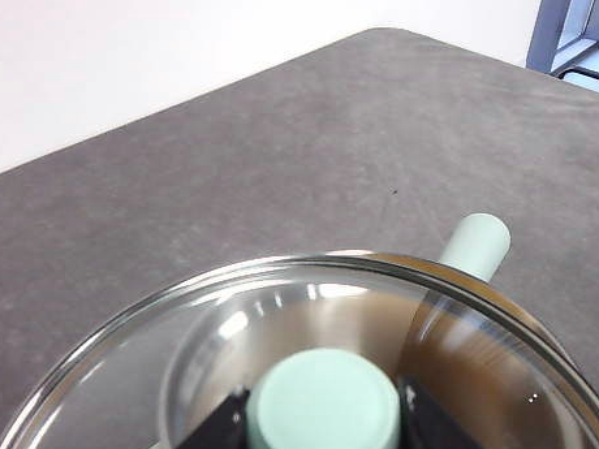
Is the spot at [138, 431] or the spot at [153, 12] the nearer one? Answer: Comparing the spot at [138, 431] with the spot at [153, 12], the nearer to the camera is the spot at [138, 431].
Is the spot at [301, 244] or the spot at [73, 362] the nearer one? Answer: Comparing the spot at [301, 244] with the spot at [73, 362], the nearer to the camera is the spot at [73, 362].
Is the spot at [589, 234] or the spot at [146, 99] the nearer one? Answer: Comparing the spot at [589, 234] with the spot at [146, 99], the nearer to the camera is the spot at [589, 234].
What's the range from the camera to the spot at [241, 122] in centimeters? Answer: Along the camera's viewing axis, the spot at [241, 122] is 66.1 cm out.
Give the 3D distance separating the spot at [146, 99] and the spot at [301, 244]. In centimeters, please. Answer: The spot at [146, 99] and the spot at [301, 244] are 27.7 cm apart.
What distance separates the spot at [73, 362] from the spot at [589, 234] in centimeters? Answer: From the spot at [73, 362] to the spot at [589, 234] it is 47.5 cm.
